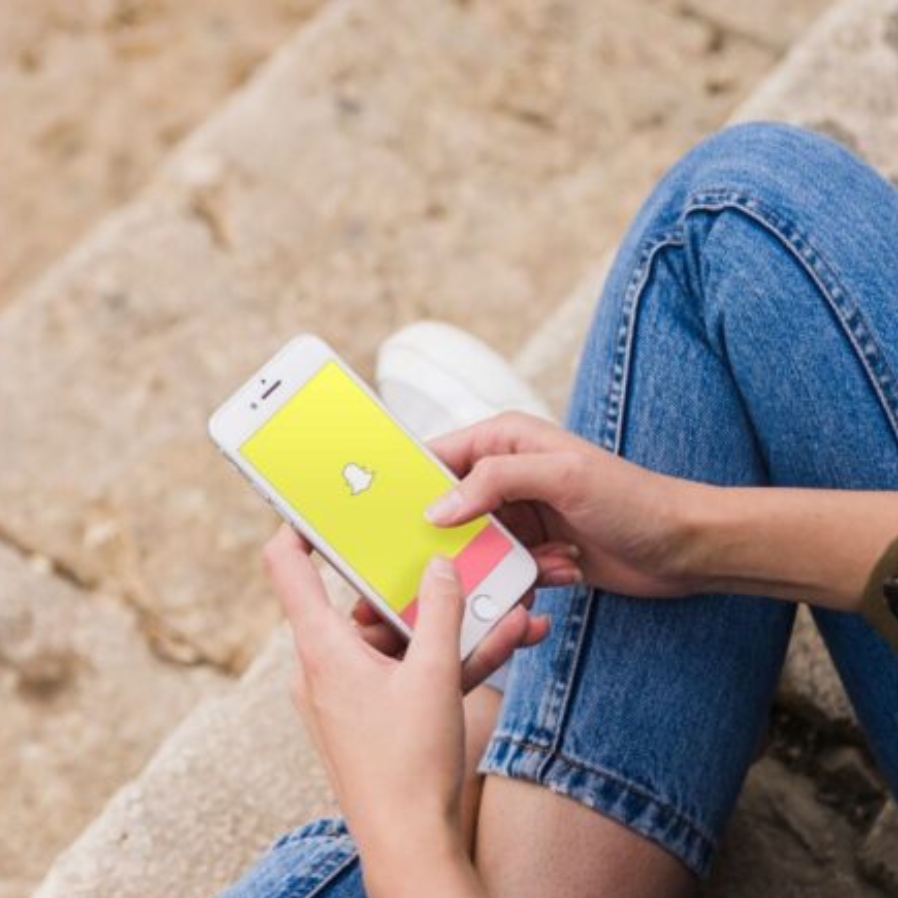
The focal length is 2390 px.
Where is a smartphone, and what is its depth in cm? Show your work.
Pixel: (362, 488)
Opposite edges: (250, 380), (502, 616)
Size in pixels = √((502 − 250)² + (616 − 380)²) = 345 px
Actual size ≈ 13.2 cm
Depth = focal length × actual size / size in pixels = 2390 × 13.2 / 345 = 91.4 cm
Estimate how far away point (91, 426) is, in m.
1.287
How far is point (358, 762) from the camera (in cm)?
81.1
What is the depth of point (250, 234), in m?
1.367
